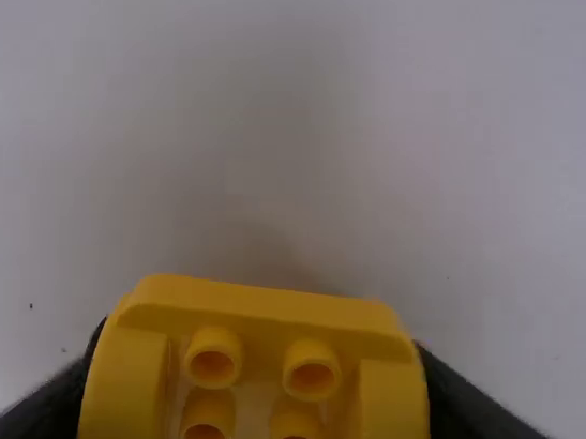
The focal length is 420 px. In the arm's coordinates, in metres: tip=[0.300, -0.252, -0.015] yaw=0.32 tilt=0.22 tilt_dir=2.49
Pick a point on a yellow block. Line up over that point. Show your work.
Yellow block: at (259, 302)
Spot straight below the gripper: (254, 366)
Offset right in the picture ≈ 0.004 m
Offset up in the picture ≈ 0.024 m
Picture right, in the arm's axes = (cos(yaw), sin(yaw)) = (cos(0.32), sin(0.32)) = (0.949, 0.315)
Picture up, in the arm's axes = (-sin(yaw), cos(yaw)) = (-0.315, 0.949)
Move = offset right · picture right + offset up · picture up = 0.004 · (0.949, 0.315) + 0.024 · (-0.315, 0.949) = (-0.004, 0.024) m
Goal = tip + move = (0.300, -0.252) + (-0.004, 0.024) = (0.296, -0.228) m
Distance to move = √((-0.004)² + 0.024²) = 0.024 m
Lined up to begin with (within 0.02 m)? 0.024 ≥ 0.02, so no
